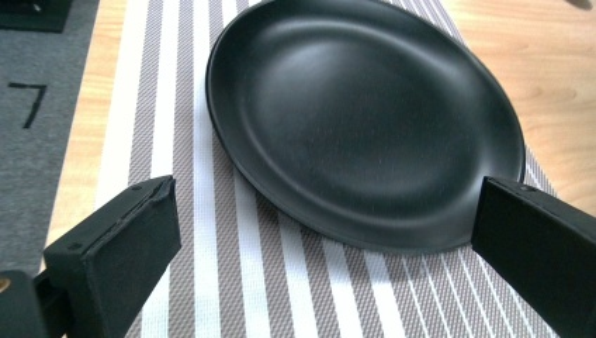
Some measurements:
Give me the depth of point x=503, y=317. 0.169 metres.
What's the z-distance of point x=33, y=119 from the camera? 0.850 metres.
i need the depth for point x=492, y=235 0.080 metres, roughly.
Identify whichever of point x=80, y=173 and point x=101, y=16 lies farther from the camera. Farther: point x=101, y=16
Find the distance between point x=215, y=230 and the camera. About 0.161 metres from the camera.
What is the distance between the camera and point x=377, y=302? The depth is 0.159 metres.
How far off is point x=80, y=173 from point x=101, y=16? The distance is about 0.127 metres.
